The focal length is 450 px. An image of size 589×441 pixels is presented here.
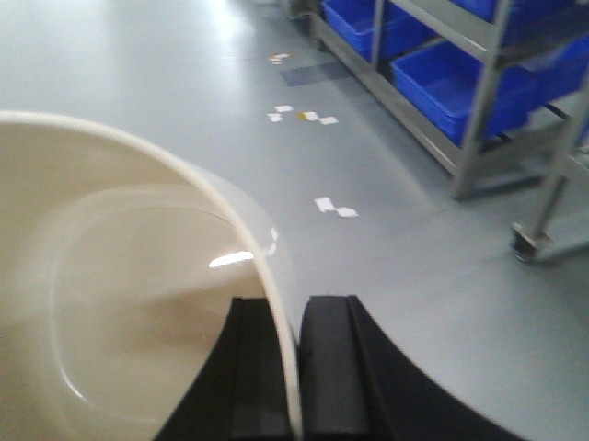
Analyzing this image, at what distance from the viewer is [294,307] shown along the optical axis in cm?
11.3

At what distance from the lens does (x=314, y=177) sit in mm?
1625

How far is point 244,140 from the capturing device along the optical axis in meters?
1.801

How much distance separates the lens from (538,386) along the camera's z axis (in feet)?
3.510

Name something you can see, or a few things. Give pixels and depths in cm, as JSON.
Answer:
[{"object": "white bin", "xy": [110, 275], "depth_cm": 17.6}]

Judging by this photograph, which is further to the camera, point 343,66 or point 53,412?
point 343,66

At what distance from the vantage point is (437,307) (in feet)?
4.029

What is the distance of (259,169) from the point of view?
1670 millimetres

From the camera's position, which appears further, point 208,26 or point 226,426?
point 208,26

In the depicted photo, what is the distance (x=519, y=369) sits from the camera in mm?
1100

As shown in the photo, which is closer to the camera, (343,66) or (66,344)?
(66,344)

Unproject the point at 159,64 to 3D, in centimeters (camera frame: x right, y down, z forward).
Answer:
(-68.7, -71.6, 234.0)

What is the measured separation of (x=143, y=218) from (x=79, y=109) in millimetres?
2089

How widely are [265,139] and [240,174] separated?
0.754ft

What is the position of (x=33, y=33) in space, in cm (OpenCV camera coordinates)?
(-149.9, -98.8, 264.6)

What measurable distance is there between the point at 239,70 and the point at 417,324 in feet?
5.058

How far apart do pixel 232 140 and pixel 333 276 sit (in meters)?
0.766

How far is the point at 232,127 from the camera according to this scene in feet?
6.129
